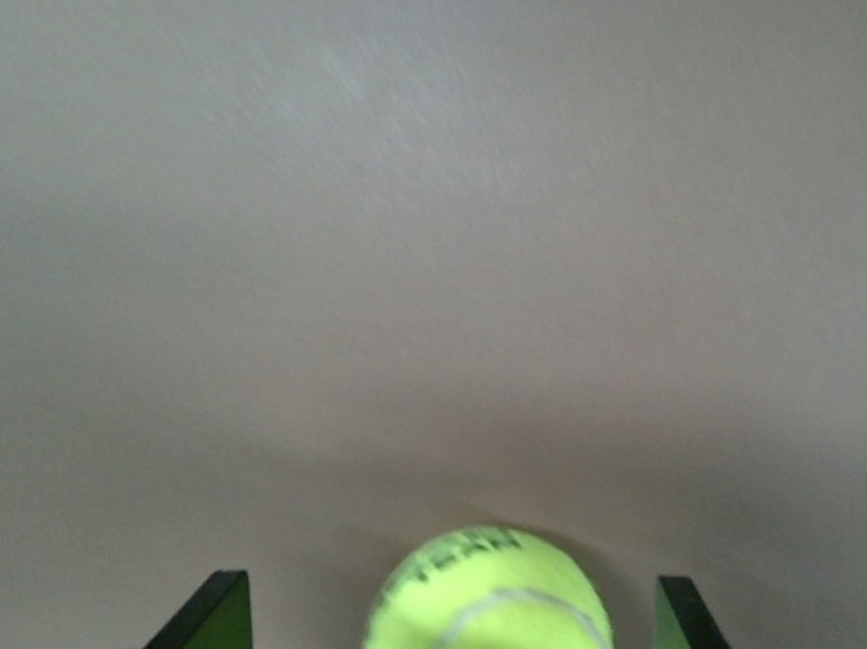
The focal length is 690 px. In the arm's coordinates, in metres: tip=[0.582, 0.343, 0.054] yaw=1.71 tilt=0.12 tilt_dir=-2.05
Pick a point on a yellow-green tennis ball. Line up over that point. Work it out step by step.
Yellow-green tennis ball: pixel (489, 640)
Where the gripper would land: (473, 550)
Offset right in the image ~ 0.006 m
Offset up in the image ~ -0.018 m
Image right, in the arm's axes = (cos(yaw), sin(yaw)) = (cos(1.71), sin(1.71)) = (-0.139, 0.990)
Image up, in the arm's axes = (-sin(yaw), cos(yaw)) = (-0.990, -0.139)
Move = offset right * image right + offset up * image up = 0.006 * (-0.139, 0.990) + (-0.018) * (-0.990, -0.139) = (0.017, 0.008) m
New position = tip + move = (0.582, 0.343) + (0.017, 0.008) = (0.599, 0.351) m
Distance to move = sqrt(0.017**2 + 0.008**2) = 0.019 m
Lined up already (within 0.02 m)? 0.019 < 0.02, so yes
